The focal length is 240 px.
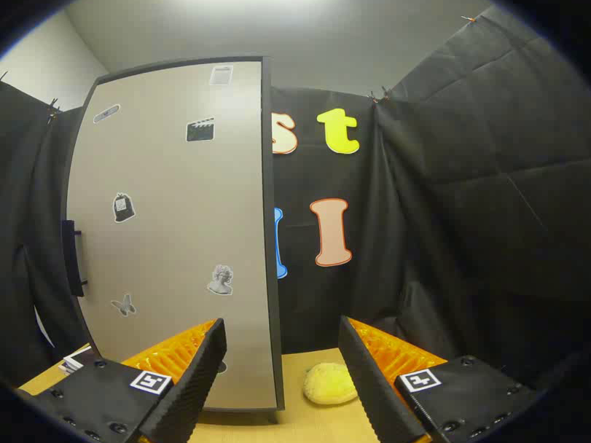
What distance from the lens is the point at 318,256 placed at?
1126 millimetres

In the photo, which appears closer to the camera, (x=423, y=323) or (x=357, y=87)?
(x=423, y=323)

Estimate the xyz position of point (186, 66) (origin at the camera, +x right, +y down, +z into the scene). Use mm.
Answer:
(-210, -354, 329)

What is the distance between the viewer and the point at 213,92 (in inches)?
13.31

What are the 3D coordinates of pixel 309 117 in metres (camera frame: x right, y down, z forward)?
(0.084, -0.649, 1.175)

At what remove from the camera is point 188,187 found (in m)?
0.33

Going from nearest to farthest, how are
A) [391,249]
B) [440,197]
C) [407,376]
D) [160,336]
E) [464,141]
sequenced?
[407,376] < [160,336] < [464,141] < [440,197] < [391,249]

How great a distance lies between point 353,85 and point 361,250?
1.10 metres

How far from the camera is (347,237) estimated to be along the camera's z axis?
111.0 centimetres

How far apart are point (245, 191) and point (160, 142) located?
0.578ft

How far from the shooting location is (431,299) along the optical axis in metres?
0.84

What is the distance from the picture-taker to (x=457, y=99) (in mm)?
562

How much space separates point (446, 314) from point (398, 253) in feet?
1.36

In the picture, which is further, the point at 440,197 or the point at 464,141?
the point at 440,197

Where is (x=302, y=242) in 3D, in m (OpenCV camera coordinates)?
(0.037, 0.115, 1.140)

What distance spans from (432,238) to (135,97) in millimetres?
1080

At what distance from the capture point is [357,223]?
3.650ft

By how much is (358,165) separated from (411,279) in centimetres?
68.8

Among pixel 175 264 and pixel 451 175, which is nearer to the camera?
pixel 175 264

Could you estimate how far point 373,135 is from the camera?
113.8 cm

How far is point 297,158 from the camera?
1164 millimetres

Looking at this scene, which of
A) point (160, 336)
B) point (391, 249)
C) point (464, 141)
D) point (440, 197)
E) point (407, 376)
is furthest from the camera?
point (391, 249)

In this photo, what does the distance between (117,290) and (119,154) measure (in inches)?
10.42
